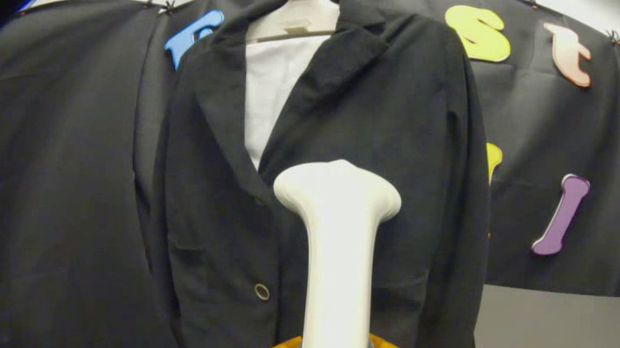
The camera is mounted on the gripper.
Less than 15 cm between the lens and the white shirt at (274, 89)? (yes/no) no
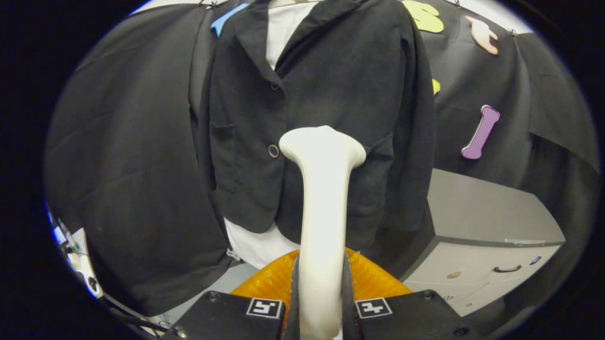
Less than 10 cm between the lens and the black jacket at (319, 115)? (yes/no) no
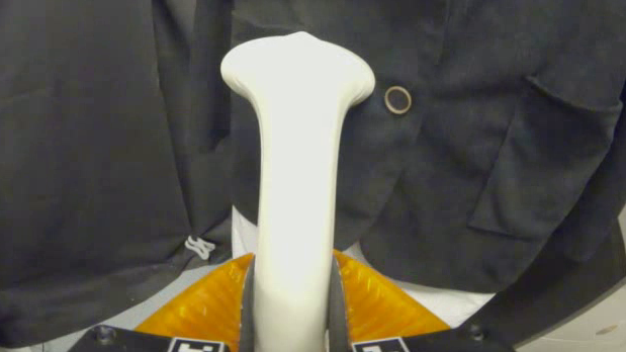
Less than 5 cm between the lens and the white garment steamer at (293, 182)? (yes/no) no
